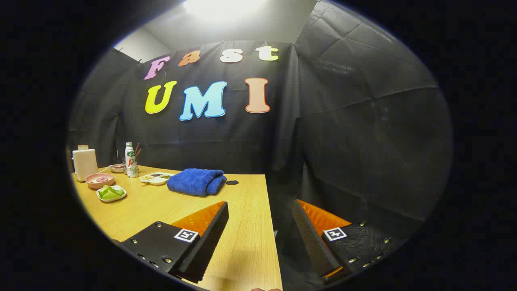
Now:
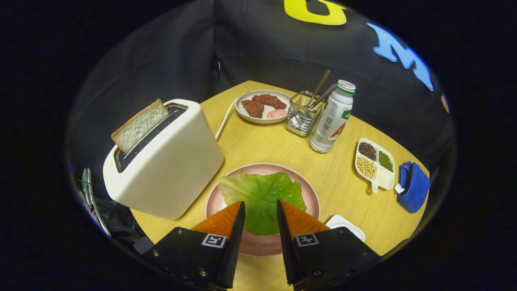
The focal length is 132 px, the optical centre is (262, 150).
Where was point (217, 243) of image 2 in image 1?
on the gripper
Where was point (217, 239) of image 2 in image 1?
on the gripper
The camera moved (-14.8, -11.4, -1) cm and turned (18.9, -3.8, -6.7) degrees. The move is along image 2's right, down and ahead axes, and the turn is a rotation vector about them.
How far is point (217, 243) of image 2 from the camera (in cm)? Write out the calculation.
Match in image 1: it moves with the camera, so can't triangulate
Depth by eye ≈ 5.8 cm
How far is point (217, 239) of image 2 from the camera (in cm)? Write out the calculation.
Match in image 1: it moves with the camera, so can't triangulate
Depth by eye ≈ 6.3 cm
